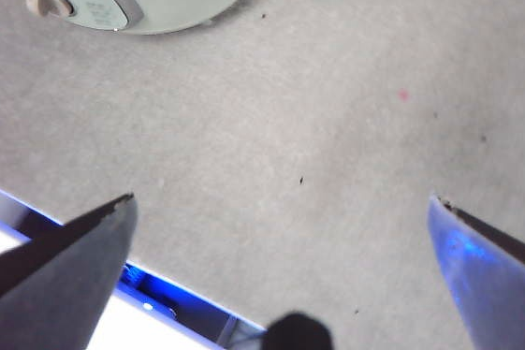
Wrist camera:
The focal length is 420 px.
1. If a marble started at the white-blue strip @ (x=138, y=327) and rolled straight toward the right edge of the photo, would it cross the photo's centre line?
yes
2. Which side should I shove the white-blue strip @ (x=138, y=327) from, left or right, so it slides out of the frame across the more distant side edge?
left
